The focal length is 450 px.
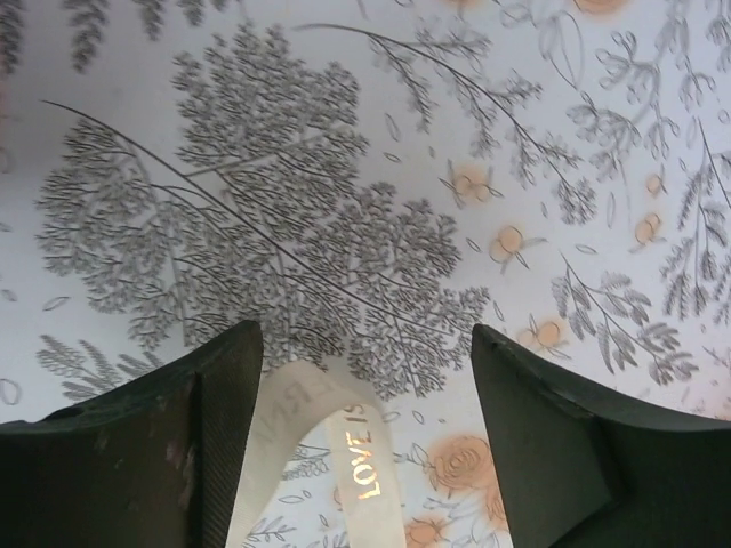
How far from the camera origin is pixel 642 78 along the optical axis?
0.17m

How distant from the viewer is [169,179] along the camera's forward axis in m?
0.13

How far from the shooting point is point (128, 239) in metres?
0.14

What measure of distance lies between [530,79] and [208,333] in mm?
143

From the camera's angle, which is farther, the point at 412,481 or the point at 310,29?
the point at 412,481

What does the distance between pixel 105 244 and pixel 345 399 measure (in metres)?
0.09

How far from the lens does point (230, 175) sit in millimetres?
139

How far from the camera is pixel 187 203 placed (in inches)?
5.40

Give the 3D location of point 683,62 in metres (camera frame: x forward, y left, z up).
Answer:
(0.174, -0.127, 0.084)

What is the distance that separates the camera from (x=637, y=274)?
19.5cm

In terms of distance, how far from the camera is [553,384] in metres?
0.09

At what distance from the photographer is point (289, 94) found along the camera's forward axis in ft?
0.45

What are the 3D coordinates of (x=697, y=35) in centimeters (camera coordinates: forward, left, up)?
(17.3, -13.1, 9.3)

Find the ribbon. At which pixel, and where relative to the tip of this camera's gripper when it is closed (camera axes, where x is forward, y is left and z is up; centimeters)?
(366, 457), offset (3.0, -0.1, -5.5)

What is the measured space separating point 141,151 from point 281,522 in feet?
0.48

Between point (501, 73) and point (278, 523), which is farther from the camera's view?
point (278, 523)

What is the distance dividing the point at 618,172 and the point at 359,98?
4.38 inches

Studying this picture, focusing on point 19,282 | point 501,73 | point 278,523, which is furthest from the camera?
point 278,523
